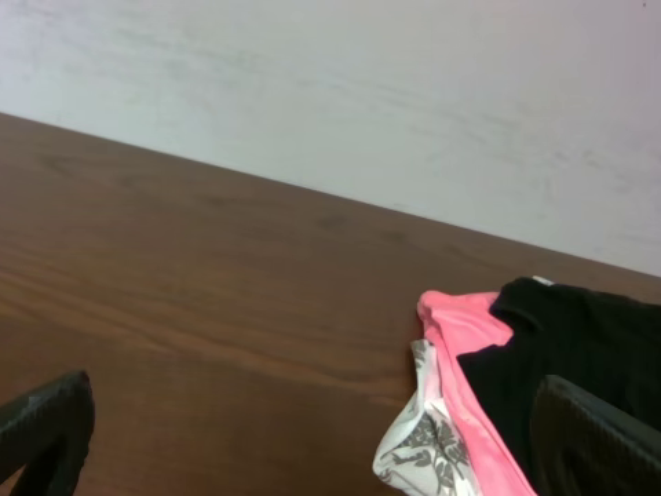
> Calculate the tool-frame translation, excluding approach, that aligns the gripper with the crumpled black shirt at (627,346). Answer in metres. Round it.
Right by 0.26 meters and down by 0.16 meters
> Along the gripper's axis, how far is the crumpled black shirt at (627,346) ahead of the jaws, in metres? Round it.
0.23 meters
